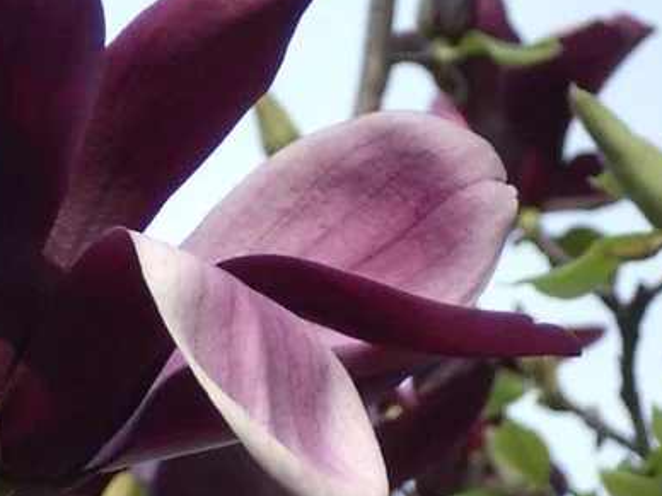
Query: Estimate the distance between the camera and the pink magnolia petal seen at x=391, y=205. I need it in millimetres.
Result: 385
Query: Estimate the distance between the camera and the dark purple magnolia flower seen at x=63, y=191. I need it in millimetres.
Result: 381
Query: Estimate the distance between the camera and point x=441, y=17. I need it in millimetres.
Result: 794
Query: Estimate the distance between the camera and point x=347, y=167. I need it in millimetres.
Result: 387
Query: Estimate the distance between the camera and point x=268, y=0. I need it in millimetres.
Result: 372
Query: Estimate the distance between the camera and point x=400, y=230. I need it in millimetres.
Result: 385
Query: Calculate the distance from the pink magnolia petal seen at x=391, y=205 to the dark purple magnolia flower seen at x=63, y=191. I need it in millimetres.
Result: 48
Query: Can you measure point x=268, y=0 to point x=347, y=167? I need it in millimetres.
Result: 30
